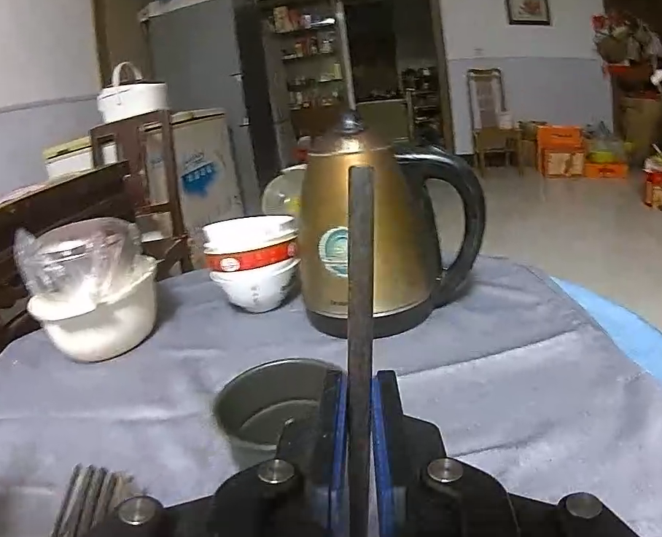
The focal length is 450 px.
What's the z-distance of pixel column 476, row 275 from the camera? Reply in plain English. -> Approximately 58 cm.
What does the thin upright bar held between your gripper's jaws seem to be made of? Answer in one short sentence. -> It seems to be made of metal.
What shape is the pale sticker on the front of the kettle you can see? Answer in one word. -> Round
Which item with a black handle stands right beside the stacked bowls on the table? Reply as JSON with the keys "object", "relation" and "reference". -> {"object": "kettle", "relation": "next to", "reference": "stacked bowls"}
